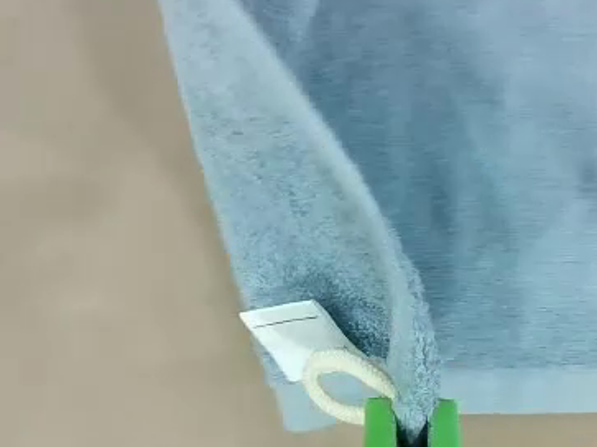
[request] How far back from the lens is the cloth at [413, 387]?
[reply] 136 millimeters
[request] Is it the spot at pixel [259, 184] or the spot at pixel [168, 66] that's farther from the camera?
[reply] the spot at pixel [168, 66]
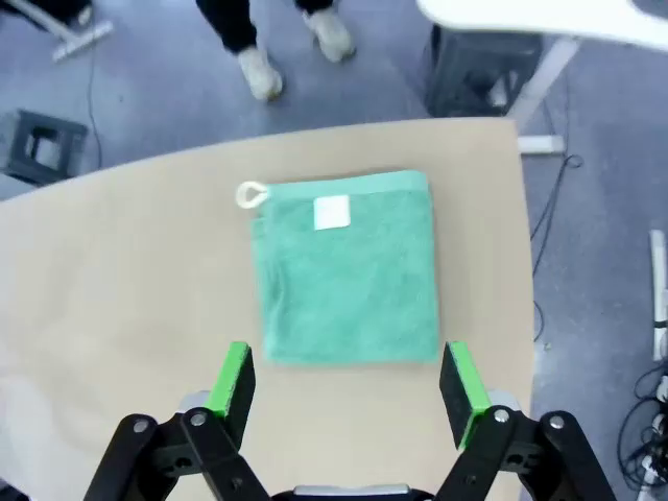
[request] How far back from the lens is the spot at pixel [385, 21]?
[reply] 1273 millimeters
[request] Is it the spot at pixel [245, 42] or the towel at [350, 273] that's farther from the camera?
[reply] the spot at pixel [245, 42]
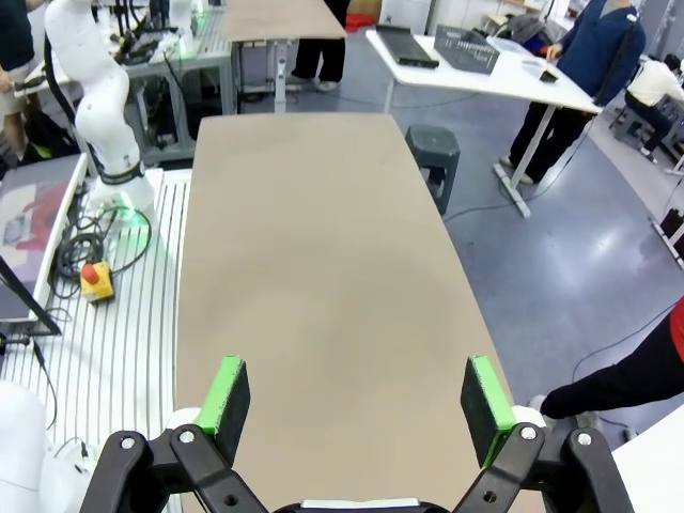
[request] How far back from the lens is the spot at pixel [204, 271]?
[reply] 751 millimeters
[request] Is it the tan table at [322, 236] or the spot at pixel [470, 67] that's farther from the camera?
[reply] the spot at pixel [470, 67]
